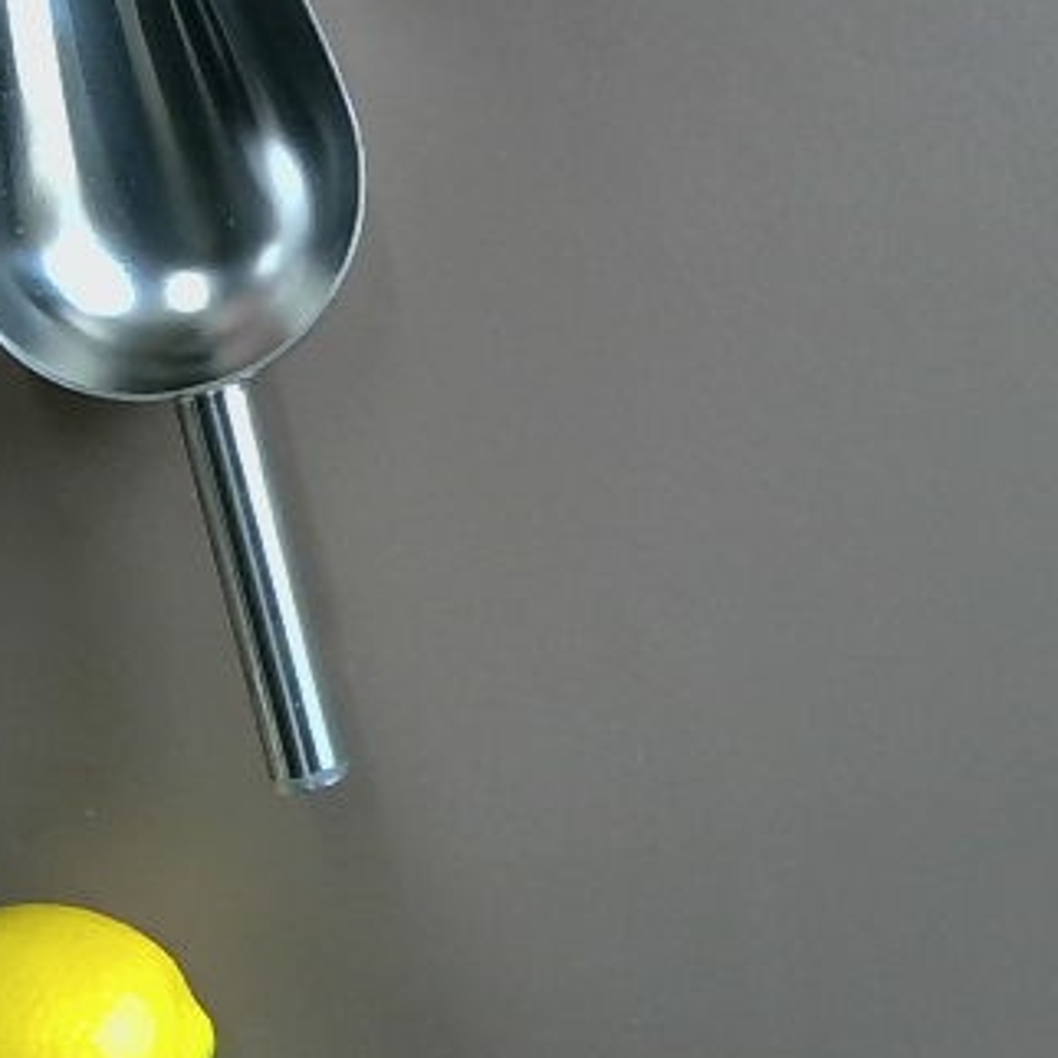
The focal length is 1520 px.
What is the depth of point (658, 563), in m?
0.399
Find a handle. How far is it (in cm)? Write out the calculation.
Location: (218, 422)
Endpoints: (210, 393), (314, 790)
Apparent size = √((314 - 210)² + (790 - 393)²) = 410 px
Actual size ≈ 9.3 cm
Depth = focal length · actual size / apparent size = 1520 · 9.3 / 410 = 34.5 cm
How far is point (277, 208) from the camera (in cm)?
35.6
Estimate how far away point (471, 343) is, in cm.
38.9
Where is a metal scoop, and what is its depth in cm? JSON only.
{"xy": [146, 142], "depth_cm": 36.0}
